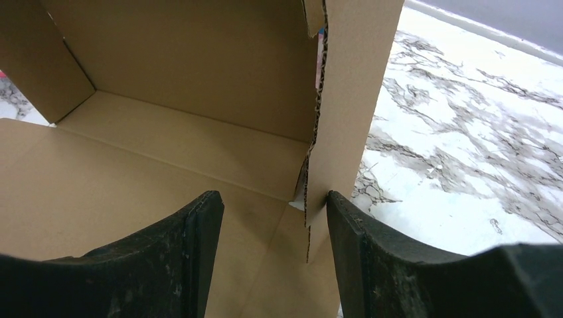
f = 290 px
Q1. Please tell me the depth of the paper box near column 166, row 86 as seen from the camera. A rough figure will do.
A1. Roughly 27 centimetres

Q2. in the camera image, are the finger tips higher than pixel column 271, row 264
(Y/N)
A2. Y

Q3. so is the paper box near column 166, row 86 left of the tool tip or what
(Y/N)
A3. Y

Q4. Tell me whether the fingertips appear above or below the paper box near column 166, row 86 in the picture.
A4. Below

